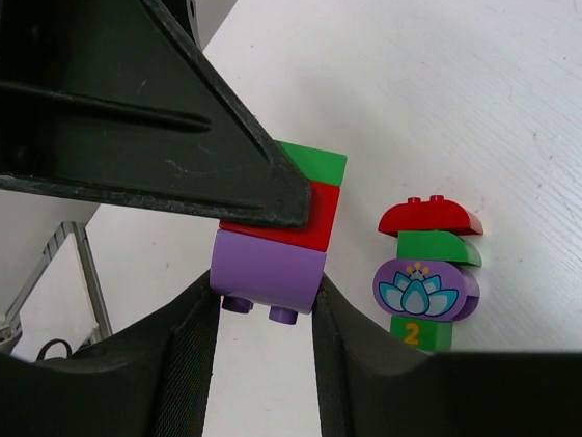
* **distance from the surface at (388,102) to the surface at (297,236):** 26.5 centimeters
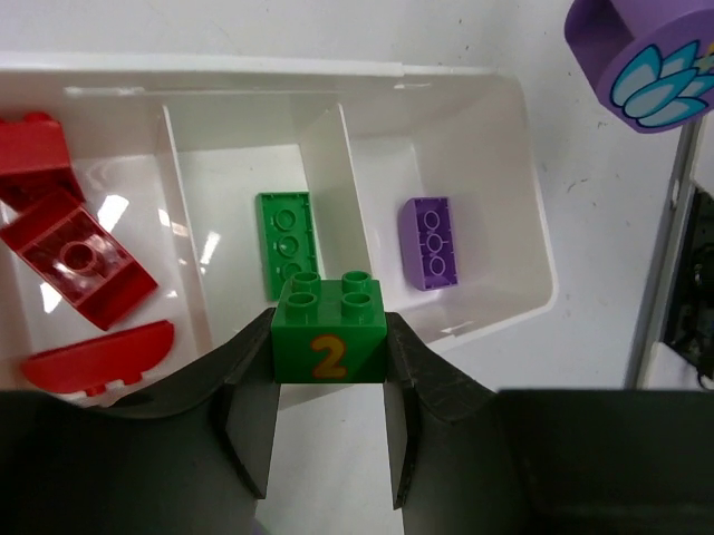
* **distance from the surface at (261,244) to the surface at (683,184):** 51.1 centimeters
